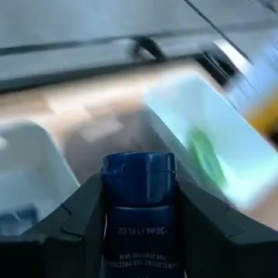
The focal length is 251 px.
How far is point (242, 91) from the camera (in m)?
0.425
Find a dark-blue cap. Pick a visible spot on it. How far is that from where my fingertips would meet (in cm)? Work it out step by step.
Where the fingertips would meet: pixel (137, 185), depth: about 11.0 cm
Dark-blue cap: pixel (139, 201), depth: about 8.2 cm
Forward = object depth - fingertip depth = 8.2 - 11.0 = -2.8 cm
Right of the fingertips: about -0.2 cm
Down from the fingertips: about 0.1 cm
Straight-line distance = sqrt(forward^2 + right^2 + down^2) = sqrt((-2.8)^2 + (-0.2)^2 + 0.1^2) = 2.8 cm
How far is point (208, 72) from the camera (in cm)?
57.3
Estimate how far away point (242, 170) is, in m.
0.404
